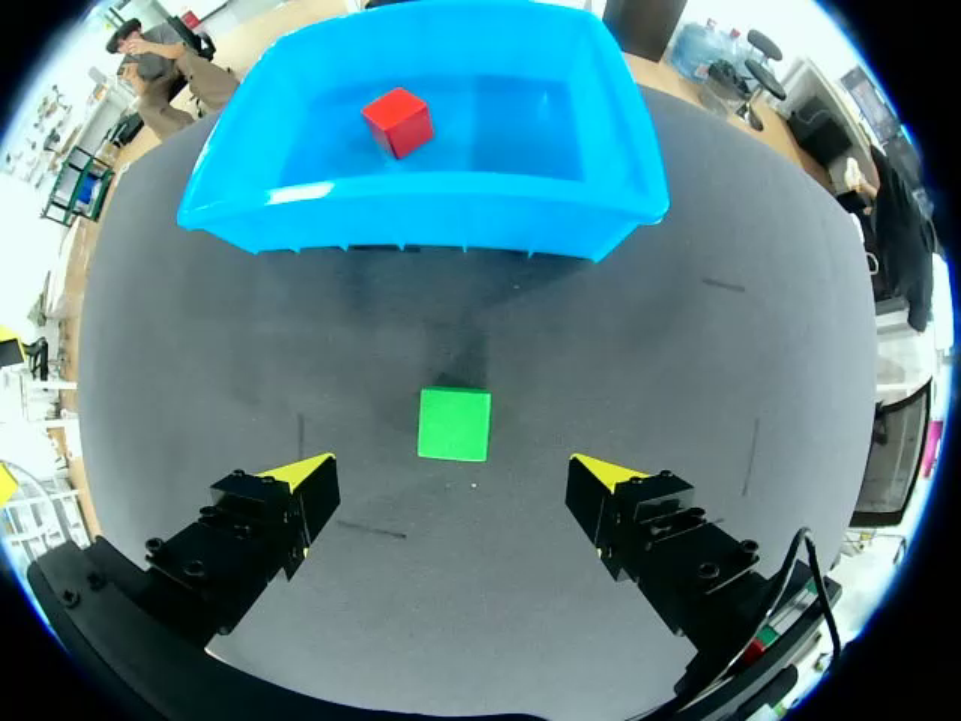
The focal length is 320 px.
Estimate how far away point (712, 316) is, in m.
0.153
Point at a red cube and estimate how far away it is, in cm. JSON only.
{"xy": [398, 119], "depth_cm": 13.9}
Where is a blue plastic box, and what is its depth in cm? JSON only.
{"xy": [542, 156], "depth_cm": 16.3}
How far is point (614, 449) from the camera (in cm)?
15.2
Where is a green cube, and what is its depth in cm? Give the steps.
Position in the image: (455, 413)
Opposite edges: (418, 421), (489, 426)
Span in the image = √((489 - 418)² + (426 - 421)²) = 71 px
Real span ≈ 3.0 cm
Distance from the camera = focal length · real span / span in the image = 320 · 3.0 / 71 = 13.5 cm
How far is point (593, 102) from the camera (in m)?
0.127
